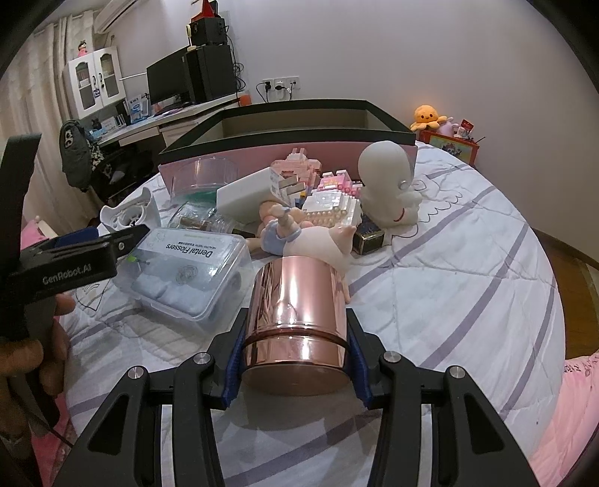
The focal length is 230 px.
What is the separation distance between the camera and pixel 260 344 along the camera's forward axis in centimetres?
7.8

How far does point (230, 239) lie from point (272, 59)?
4.955 ft

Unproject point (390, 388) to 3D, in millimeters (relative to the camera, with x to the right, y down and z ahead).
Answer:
(32, 44, 63)

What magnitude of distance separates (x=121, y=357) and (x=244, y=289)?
9.9cm

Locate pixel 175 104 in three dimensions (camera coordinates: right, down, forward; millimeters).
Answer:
(-876, -1120, 1260)

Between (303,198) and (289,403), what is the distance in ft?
0.480

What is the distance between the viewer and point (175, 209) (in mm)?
225

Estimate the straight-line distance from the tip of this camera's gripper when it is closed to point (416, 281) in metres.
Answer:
0.081

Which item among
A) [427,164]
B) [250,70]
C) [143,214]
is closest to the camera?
[143,214]

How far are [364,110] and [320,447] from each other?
46.4 cm

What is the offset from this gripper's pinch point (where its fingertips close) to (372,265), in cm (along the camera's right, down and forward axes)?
(5.1, -3.1, 2.1)

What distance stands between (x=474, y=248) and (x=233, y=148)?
23.9cm

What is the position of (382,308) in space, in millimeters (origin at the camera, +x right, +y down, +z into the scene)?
(51, 30, 126)

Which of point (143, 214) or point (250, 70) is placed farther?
point (250, 70)

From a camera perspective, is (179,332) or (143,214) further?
(143,214)

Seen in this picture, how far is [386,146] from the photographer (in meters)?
0.146

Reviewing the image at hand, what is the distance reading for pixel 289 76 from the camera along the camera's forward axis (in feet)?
3.616

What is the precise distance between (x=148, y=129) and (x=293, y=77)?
0.940m

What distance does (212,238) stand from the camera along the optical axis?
0.435 ft

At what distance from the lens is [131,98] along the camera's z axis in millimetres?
1455

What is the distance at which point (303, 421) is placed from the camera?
3.39 inches

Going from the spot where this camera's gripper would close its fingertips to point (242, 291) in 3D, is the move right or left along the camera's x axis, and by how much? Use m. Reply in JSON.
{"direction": "left", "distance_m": 0.035}

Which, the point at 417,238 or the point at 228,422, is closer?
the point at 228,422

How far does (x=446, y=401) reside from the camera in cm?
5.3

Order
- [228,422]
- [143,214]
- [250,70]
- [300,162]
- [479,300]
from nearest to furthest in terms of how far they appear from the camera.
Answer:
[228,422] < [479,300] < [143,214] < [300,162] < [250,70]

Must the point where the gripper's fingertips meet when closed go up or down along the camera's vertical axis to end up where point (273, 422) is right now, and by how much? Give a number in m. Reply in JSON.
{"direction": "down", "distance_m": 0.039}

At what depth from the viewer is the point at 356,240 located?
159 mm
